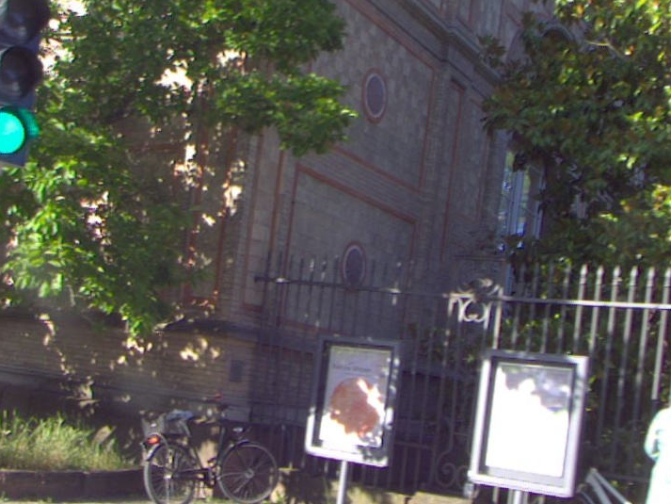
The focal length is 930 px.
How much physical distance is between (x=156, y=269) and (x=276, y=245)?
249 cm

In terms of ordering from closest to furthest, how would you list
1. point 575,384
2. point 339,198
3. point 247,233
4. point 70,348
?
point 575,384, point 247,233, point 70,348, point 339,198

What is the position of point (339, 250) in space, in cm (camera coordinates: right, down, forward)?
(2, -2, 1198)

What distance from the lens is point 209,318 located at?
10079mm

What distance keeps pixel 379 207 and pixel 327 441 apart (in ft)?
15.4

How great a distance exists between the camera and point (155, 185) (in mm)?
9797

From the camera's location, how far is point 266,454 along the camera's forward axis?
9.98 m

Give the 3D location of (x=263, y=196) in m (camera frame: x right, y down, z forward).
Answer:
(-0.81, -0.58, 10.53)

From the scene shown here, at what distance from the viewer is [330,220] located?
11.8 meters

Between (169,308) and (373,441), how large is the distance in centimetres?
243

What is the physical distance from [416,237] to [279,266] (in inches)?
144

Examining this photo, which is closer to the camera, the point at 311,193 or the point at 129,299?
the point at 129,299

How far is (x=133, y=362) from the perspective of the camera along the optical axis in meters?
10.6

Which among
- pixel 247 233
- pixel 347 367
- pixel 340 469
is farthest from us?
pixel 247 233

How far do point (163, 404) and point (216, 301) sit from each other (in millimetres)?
1250

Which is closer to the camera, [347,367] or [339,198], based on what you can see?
[347,367]

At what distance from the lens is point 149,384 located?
10417 millimetres

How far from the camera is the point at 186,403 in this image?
32.5 ft

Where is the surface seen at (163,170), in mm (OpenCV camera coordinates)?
(-2026, -900, 10960)

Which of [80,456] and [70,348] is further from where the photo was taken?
[70,348]

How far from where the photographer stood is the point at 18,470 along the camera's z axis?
8.01 metres

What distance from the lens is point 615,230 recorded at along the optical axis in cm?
1037

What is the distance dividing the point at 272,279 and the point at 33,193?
328 cm
